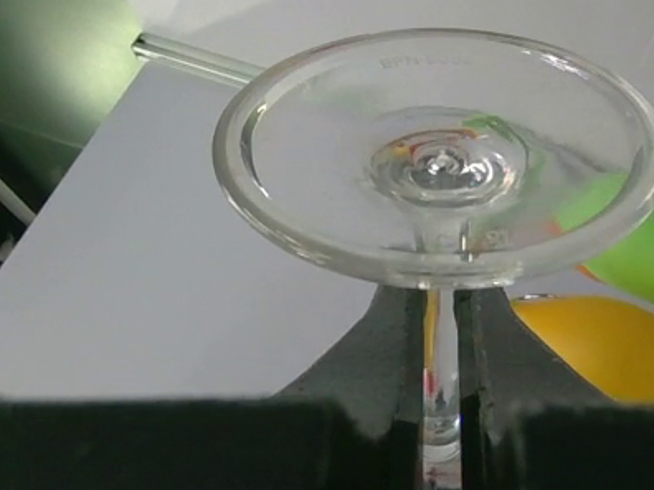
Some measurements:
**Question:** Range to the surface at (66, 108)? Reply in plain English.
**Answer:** It's 205.4 cm away.

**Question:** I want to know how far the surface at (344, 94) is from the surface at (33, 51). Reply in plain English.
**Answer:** Approximately 192.4 cm.

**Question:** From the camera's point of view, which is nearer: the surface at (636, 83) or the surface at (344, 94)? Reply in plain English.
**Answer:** Pretty sure it's the surface at (344, 94).

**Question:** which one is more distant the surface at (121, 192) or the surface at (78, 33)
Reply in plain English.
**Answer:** The surface at (78, 33) is more distant.

